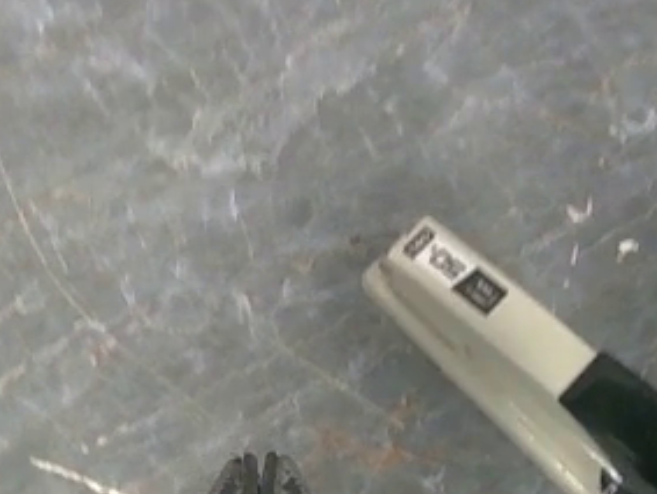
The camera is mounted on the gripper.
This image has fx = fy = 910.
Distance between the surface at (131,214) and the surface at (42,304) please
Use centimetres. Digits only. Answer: 5.0
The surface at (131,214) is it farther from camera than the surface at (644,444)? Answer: yes
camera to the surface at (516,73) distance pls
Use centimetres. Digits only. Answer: 40.7
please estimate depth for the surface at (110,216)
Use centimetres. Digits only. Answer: 36.5
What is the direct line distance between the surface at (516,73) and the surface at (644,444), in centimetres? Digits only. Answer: 17.5
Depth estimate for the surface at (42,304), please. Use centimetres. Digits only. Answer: 35.1
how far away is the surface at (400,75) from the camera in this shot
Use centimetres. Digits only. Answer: 40.0
